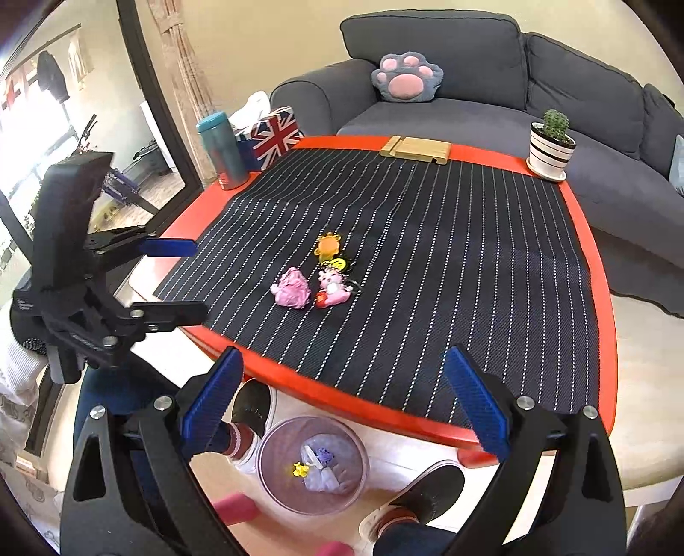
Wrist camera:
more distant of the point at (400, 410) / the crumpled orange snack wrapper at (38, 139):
not in the image
yellow smiley (x, y):
(338, 262)
which nearer the point at (325, 421) vs the pink toy keychain at (334, 285):
the pink toy keychain at (334, 285)
estimated depth of the Union Jack tissue box:
50.6 cm
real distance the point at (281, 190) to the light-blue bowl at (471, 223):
not in the image
the point at (368, 264) depth (from camera):
29.7 cm
camera depth of the point at (263, 110):
50.7 cm
the translucent trash bin depth (from camera):
36.7 cm
